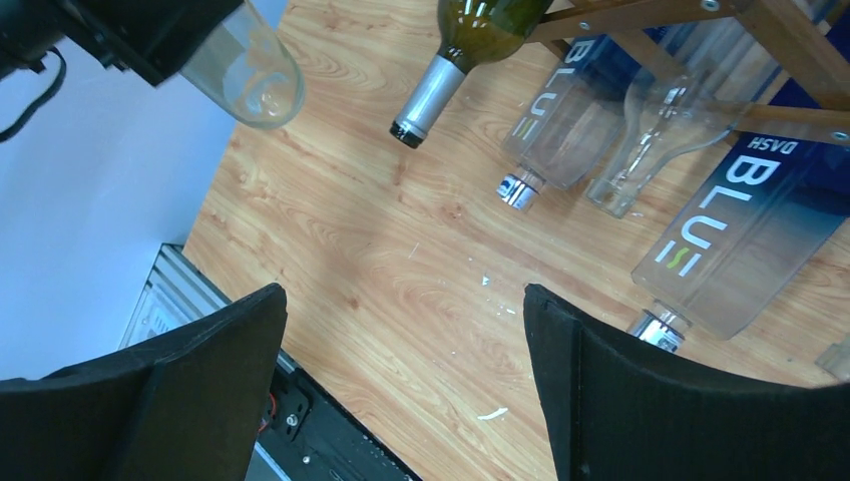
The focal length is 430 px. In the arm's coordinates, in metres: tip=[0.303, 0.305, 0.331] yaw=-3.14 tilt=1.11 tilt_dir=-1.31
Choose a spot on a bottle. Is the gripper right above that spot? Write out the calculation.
Bottle: at (240, 69)
Spot straight below the gripper: (562, 309)
Gap right in the image ~ -0.199 m
Gap up in the image ~ 0.186 m
Image right, in the arm's axes = (cos(yaw), sin(yaw)) = (cos(-3.14), sin(-3.14)) = (-1.000, -0.002)
Image up, in the arm's axes = (-sin(yaw), cos(yaw)) = (0.002, -1.000)
Move = gap right * image right + gap up * image up = -0.199 * (-1.000, -0.002) + 0.186 * (0.002, -1.000) = (0.199, -0.186) m
Target = tip + move = (0.303, 0.305) + (0.199, -0.186) = (0.502, 0.119) m
Length of the move = sqrt(0.199**2 + (-0.186)**2) = 0.272 m
Lined up (within 0.02 m)? 0.272 >= 0.02, so no
